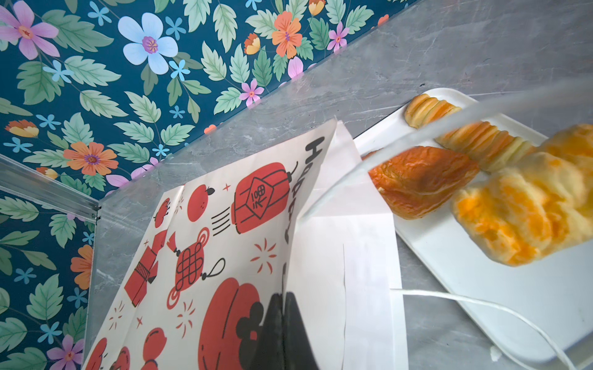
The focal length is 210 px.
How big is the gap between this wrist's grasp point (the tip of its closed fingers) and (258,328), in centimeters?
5.8

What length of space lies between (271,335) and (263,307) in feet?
0.242

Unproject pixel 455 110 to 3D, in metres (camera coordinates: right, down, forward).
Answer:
(0.242, -0.102, 0.292)

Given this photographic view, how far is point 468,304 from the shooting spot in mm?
216

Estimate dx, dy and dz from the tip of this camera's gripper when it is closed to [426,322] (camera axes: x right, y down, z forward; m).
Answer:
(0.154, 0.085, 0.128)

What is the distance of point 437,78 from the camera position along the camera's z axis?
0.371 metres

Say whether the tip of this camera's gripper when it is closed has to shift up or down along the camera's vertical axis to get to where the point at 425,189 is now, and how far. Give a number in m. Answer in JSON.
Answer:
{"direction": "up", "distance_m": 0.049}

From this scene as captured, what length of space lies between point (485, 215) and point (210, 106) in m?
0.501

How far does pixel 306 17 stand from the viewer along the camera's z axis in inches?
17.57

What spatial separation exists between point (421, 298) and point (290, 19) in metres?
0.513

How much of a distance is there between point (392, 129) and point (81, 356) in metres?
0.661

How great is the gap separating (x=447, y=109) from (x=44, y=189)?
0.762m

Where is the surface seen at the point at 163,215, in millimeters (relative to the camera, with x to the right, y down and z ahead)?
(-155, 33, 265)

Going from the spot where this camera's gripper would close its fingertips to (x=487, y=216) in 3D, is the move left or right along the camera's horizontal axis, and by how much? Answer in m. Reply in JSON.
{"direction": "right", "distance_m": 0.155}

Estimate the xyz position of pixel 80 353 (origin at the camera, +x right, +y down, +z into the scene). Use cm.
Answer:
(-36.8, 28.0, 37.0)

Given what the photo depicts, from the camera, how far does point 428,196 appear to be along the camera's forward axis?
0.821ft

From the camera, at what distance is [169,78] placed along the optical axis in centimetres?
41.4

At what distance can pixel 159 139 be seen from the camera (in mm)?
484

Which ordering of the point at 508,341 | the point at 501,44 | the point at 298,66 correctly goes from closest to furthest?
the point at 508,341 < the point at 501,44 < the point at 298,66

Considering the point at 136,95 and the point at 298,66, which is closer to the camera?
the point at 136,95

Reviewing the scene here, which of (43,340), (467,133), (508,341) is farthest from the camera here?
(43,340)

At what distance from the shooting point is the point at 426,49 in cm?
41.1

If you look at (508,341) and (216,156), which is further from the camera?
(216,156)

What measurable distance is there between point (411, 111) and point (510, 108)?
0.436 ft

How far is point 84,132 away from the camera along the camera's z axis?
0.411 metres

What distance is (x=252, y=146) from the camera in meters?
0.426

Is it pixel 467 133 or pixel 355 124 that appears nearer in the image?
pixel 467 133
